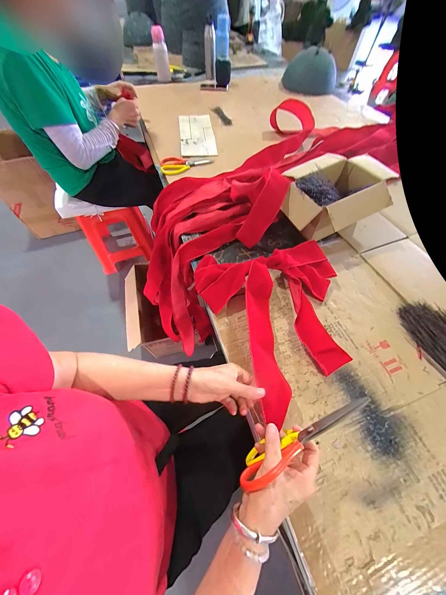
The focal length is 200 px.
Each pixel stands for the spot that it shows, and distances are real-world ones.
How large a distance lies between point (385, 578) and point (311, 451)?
189mm

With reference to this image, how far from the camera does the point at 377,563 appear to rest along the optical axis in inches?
11.05

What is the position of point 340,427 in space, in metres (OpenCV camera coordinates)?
(0.209, 0.232, 0.361)

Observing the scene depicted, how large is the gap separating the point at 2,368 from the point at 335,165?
778 mm

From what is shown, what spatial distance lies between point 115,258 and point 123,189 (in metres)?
0.456

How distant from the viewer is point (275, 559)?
76.7cm

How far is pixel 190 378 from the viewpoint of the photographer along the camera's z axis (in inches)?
12.59

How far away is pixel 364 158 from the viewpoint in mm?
556

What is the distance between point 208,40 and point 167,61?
0.316m

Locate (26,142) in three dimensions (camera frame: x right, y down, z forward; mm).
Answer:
(-756, -594, 781)

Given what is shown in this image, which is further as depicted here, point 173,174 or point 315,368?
point 173,174

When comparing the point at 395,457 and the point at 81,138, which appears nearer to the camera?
the point at 395,457

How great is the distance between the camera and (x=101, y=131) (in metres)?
0.777

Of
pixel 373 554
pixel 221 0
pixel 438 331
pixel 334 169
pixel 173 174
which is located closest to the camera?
pixel 373 554

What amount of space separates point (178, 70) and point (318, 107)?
3.006 ft

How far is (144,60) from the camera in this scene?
4.717 ft

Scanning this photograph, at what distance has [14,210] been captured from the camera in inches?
52.49

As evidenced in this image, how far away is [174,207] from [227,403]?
57.9cm

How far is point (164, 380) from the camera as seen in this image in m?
0.330

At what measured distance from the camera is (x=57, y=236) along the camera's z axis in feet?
5.260

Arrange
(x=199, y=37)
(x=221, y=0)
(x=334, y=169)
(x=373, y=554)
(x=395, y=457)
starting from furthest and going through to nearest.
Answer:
(x=199, y=37) → (x=221, y=0) → (x=334, y=169) → (x=395, y=457) → (x=373, y=554)

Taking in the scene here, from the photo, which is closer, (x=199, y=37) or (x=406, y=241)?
(x=406, y=241)

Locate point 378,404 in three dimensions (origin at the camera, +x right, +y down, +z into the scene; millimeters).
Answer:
(290, 200, 379)
